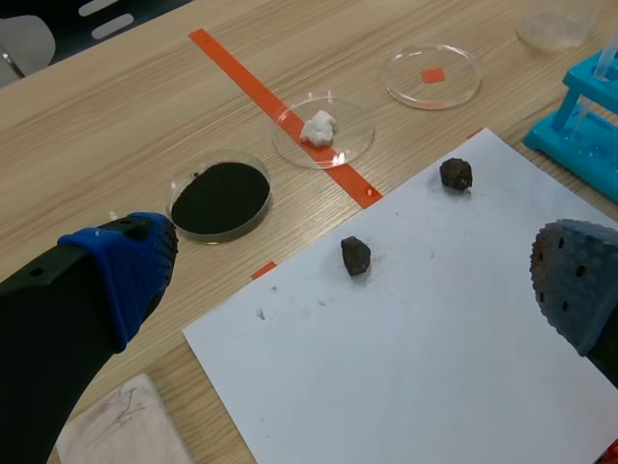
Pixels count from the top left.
(1) Depth of pixel column 427, row 438 from the viewer? A rough figure will do. Write numbers in words.
Solution: two hundred fifty-six millimetres
(2) How far does pixel column 571, row 357 lie from the point of view of this shot? A rough figure will do. Write numbers in words.
Solution: two hundred seventy-four millimetres
(3) How far is pixel column 441, row 410 from where the picture was taken? A rough figure will do. Write numbers in words.
Solution: two hundred sixty-four millimetres
